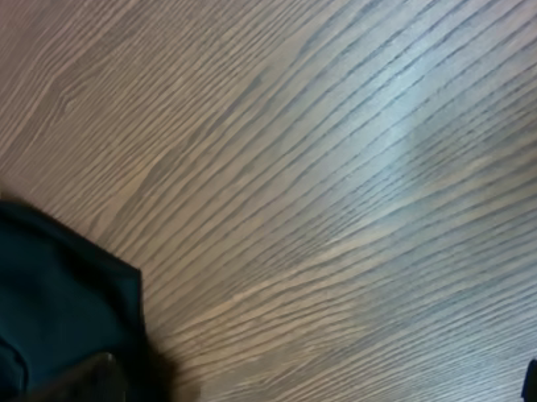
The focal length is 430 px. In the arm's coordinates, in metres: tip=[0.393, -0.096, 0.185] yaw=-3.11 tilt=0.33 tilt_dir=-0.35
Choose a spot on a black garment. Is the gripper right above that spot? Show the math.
Black garment: pixel (46, 295)
Where the gripper would land: (417, 188)
Error right in the image: about -0.321 m
Error up in the image: about -0.122 m
Image right, in the arm's axes = (cos(yaw), sin(yaw)) = (cos(-3.11), sin(-3.11)) = (-1.000, -0.032)
Image up, in the arm's axes = (-sin(yaw), cos(yaw)) = (0.032, -1.000)
Move = error right * image right + error up * image up = -0.321 * (-1.000, -0.032) + (-0.122) * (0.032, -1.000) = (0.317, 0.132) m
New position = tip + move = (0.393, -0.096) + (0.317, 0.132) = (0.710, 0.036) m
Distance to move = sqrt(0.317^2 + 0.132^2) = 0.343 m
Lined up (within 0.02 m)? 0.343 >= 0.02, so no
